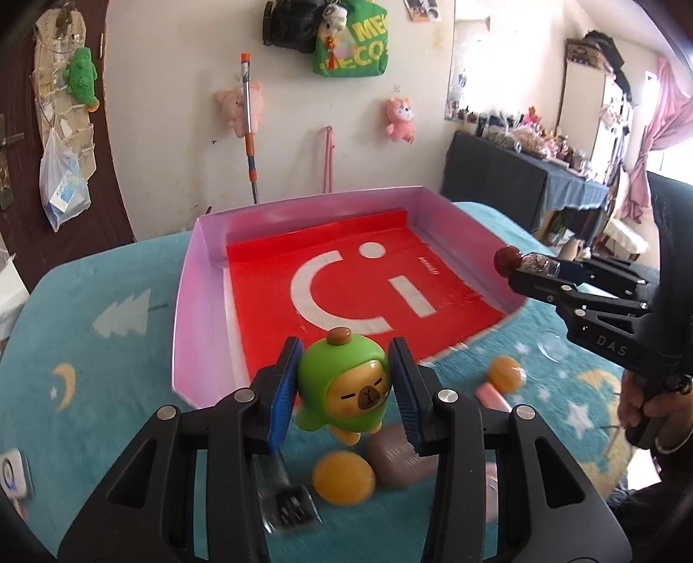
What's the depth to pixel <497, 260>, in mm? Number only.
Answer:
185
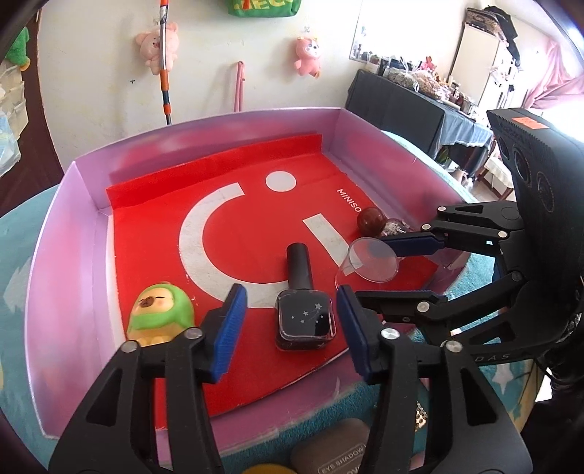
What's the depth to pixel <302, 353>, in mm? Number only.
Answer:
126
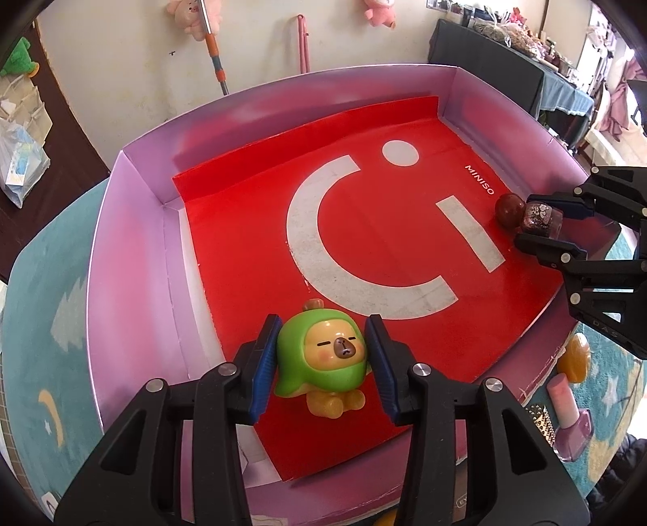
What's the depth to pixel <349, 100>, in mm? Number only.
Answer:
172
